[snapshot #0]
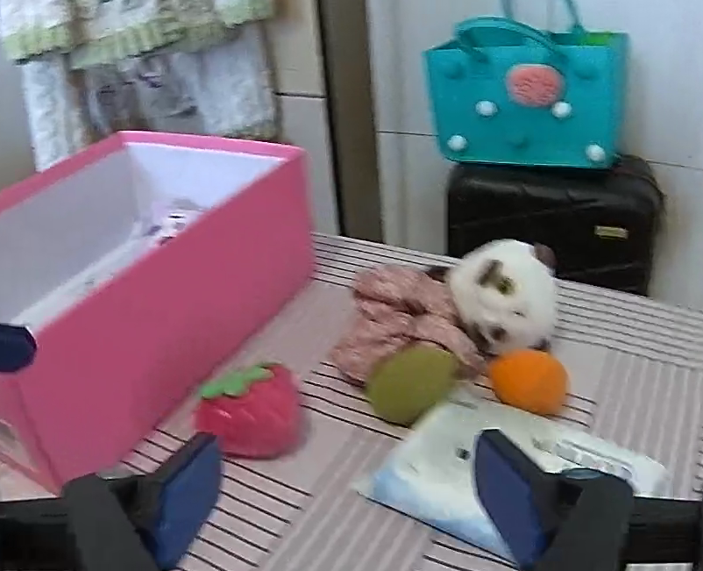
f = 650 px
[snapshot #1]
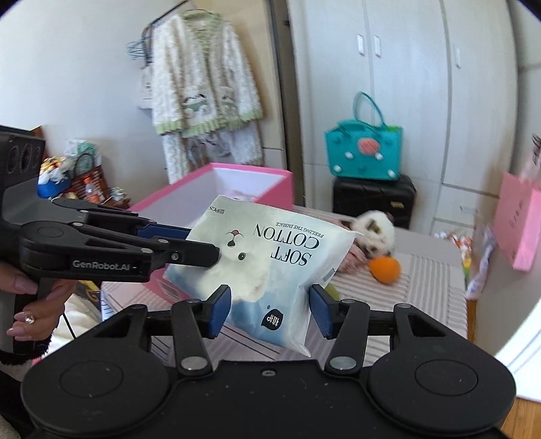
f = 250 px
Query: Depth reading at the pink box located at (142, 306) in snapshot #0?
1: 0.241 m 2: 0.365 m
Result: 2
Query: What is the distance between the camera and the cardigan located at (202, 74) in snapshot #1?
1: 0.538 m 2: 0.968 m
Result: 2
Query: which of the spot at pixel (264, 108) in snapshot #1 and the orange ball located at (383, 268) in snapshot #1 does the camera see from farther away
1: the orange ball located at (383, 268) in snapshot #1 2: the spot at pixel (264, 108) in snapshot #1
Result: 2
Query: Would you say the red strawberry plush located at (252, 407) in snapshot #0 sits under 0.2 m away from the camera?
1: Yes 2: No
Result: 2
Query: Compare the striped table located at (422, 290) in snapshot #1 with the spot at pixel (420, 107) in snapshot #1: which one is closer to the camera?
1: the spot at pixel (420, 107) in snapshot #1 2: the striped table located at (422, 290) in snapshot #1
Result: 2
